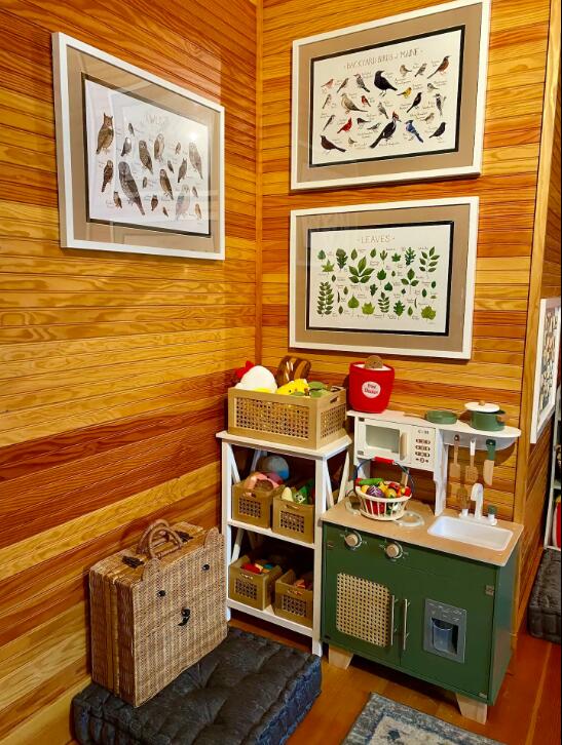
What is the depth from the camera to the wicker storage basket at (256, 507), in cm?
225.4
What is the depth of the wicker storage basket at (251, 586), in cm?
226.2
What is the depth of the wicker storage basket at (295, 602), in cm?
216.0
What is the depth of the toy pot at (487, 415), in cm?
193.4
